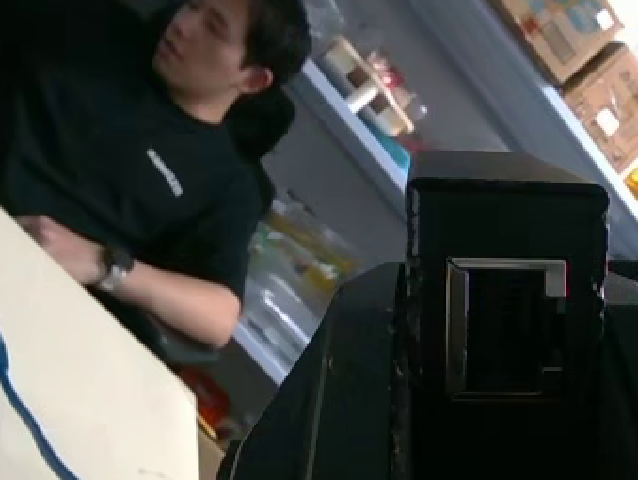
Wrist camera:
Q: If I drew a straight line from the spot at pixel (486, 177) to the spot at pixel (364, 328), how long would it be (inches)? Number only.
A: 0.8
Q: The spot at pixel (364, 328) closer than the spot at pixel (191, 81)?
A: yes
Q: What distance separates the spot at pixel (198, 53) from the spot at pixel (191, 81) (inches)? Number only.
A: 1.8
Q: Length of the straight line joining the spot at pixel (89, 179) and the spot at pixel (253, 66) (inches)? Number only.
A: 11.4
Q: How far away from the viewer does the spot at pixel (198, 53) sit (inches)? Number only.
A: 43.6
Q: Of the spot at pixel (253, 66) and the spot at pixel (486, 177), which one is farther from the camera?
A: spot at pixel (253, 66)
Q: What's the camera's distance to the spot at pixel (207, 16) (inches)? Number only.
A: 43.1
